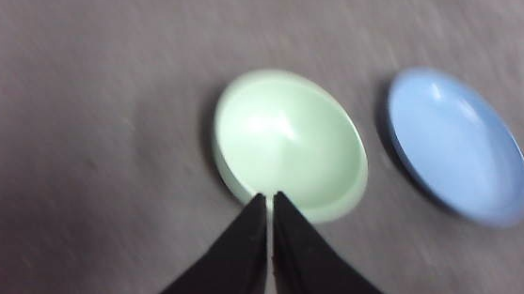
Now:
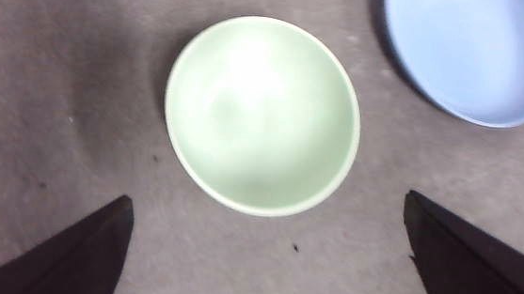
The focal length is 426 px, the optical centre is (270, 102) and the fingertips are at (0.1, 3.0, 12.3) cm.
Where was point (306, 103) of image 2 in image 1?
[321, 155]
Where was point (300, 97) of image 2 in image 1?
[317, 150]
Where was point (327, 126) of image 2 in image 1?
[338, 172]
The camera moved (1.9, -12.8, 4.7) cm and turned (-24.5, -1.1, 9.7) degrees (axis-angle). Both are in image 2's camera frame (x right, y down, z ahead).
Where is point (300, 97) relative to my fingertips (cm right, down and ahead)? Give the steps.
In image 1: (317, 150)
Lens distortion: small
Without the rotation = (317, 150) rotated by (24.5, 1.1, -9.7) degrees = (320, -46)
Shift in y = -46 − 97 = -143 px
Pixels from centre = -46 − 102 = -148 px
Depth = (focal length × move down − pixels from centre × move ahead) / shift = (426 × (-12.8) − (-148) × 4.7) / (-143) = (-5452.8 − (-695.6)) / (-143) = -4757.2 / (-143) = 33.3 cm
Right of the camera = (x − centre x) × depth / focal length = (300 − 270) × 33.3 / 426 = 2.3 cm
Down from the camera = (y − centre y) × depth / focal length = (97 − 102) × 33.3 / 426 = -0.4 cm
Offset = (right, down, depth) − fingertips = (2.3, -0.4, 33.3) − (0.1, 3.0, 12.3) = (2.2, -3.4, 21.0) cm
Between the fingers? no
